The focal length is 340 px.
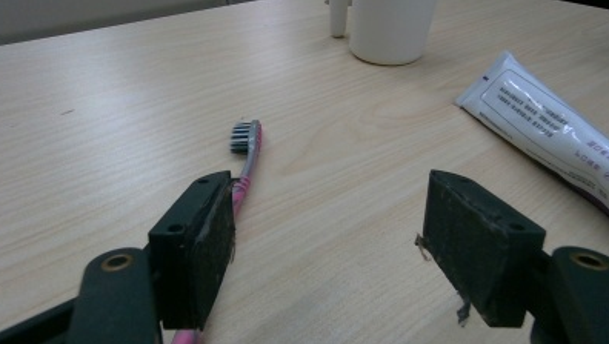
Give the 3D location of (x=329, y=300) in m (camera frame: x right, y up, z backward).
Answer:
(0.010, -0.051, -0.133)

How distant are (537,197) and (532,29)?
29.7cm

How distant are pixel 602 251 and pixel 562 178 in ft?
0.16

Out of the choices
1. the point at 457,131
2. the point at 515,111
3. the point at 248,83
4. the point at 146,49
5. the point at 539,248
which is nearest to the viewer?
the point at 539,248

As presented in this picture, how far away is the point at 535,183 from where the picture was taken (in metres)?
0.18

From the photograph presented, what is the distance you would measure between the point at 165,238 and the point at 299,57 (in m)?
0.28

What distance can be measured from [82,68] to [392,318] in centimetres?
33.2

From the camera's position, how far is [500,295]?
70mm

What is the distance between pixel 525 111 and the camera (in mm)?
193

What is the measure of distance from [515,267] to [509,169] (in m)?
0.15

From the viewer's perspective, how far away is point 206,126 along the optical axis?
228 millimetres

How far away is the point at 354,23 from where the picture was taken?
0.30m

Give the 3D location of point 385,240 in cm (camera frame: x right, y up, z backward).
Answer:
(3.7, -3.2, -15.5)

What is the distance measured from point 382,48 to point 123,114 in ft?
0.70

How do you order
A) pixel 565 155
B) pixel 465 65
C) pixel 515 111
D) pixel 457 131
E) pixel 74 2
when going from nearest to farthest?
1. pixel 565 155
2. pixel 515 111
3. pixel 457 131
4. pixel 465 65
5. pixel 74 2

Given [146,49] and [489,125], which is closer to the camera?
[489,125]

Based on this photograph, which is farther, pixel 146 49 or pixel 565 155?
pixel 146 49

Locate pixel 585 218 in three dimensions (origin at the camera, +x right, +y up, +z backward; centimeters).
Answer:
(13.8, -2.3, -16.3)

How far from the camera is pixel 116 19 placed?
1289 millimetres

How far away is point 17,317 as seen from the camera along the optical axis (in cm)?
12.8

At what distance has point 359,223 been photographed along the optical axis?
0.16 m

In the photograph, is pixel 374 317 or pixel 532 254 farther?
pixel 374 317

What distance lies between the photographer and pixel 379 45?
0.947 ft
